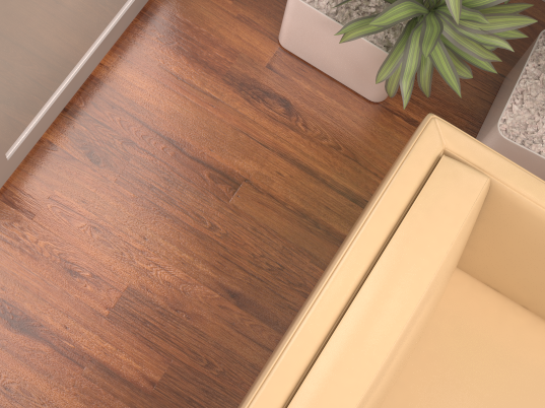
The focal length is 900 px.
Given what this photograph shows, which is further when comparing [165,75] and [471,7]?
[165,75]

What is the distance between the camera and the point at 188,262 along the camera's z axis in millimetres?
2787

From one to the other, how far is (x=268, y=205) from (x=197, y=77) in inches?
19.7

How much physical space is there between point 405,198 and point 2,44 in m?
1.08

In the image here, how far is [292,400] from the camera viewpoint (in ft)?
6.13

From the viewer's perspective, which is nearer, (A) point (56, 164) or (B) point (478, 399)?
(B) point (478, 399)

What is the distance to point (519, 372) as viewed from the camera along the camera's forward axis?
2360 millimetres

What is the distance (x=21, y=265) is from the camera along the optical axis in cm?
272

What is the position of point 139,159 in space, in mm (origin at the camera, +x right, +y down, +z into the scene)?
(-427, -141, 2881)

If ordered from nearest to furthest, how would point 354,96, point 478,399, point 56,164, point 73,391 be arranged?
point 478,399
point 73,391
point 56,164
point 354,96

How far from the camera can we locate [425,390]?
2322 millimetres

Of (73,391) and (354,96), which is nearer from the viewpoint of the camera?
(73,391)

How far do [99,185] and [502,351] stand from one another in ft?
4.35

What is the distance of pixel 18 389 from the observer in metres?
2.59

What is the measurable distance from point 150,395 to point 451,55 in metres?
1.35

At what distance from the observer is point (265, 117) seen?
117 inches

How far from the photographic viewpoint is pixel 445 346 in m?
2.37

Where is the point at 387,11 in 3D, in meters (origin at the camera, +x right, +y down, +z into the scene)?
(0.30, -0.51, 2.42)

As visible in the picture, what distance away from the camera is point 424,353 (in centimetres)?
236

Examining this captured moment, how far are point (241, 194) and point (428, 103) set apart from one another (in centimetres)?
73

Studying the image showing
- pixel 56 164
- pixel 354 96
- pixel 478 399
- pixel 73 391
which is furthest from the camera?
pixel 354 96

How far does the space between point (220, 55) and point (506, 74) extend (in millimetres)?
987

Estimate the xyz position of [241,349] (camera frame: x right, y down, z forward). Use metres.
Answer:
(-0.10, 0.45, 2.71)
